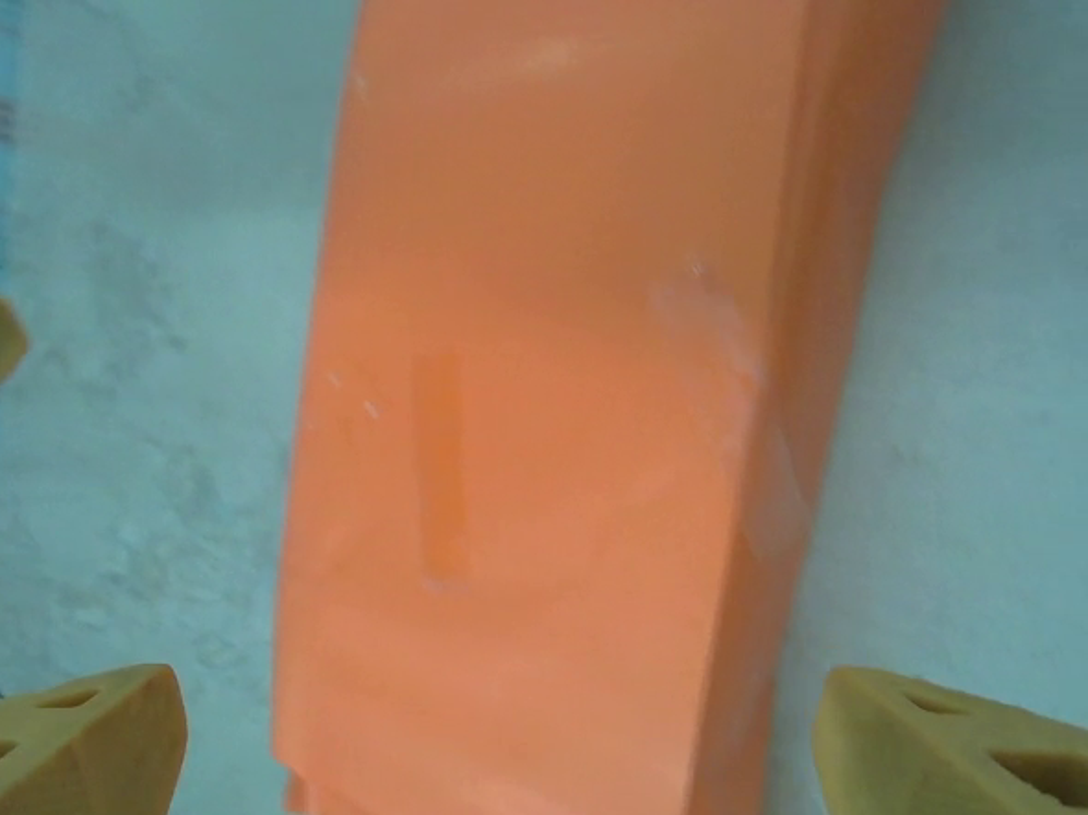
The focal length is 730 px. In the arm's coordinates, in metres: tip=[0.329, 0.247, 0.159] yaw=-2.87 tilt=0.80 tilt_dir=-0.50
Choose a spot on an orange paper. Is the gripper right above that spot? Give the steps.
Orange paper: pixel (605, 203)
Where the gripper would land: (713, 611)
Error right in the image ≈ -0.022 m
Error up in the image ≈ 0.092 m
Image right, in the arm's axes = (cos(yaw), sin(yaw)) = (cos(-2.87), sin(-2.87)) = (-0.963, -0.268)
Image up, in the arm's axes = (-sin(yaw), cos(yaw)) = (0.268, -0.963)
Move = error right × image right + error up × image up = -0.022 × (-0.963, -0.268) + 0.092 × (0.268, -0.963) = (0.046, -0.083) m
New position = tip + move = (0.329, 0.247) + (0.046, -0.083) = (0.375, 0.164) m
Distance to move = √(0.046² + (-0.083)²) = 0.095 m
Lined up (within 0.02 m)? 0.095 ≥ 0.02, so no
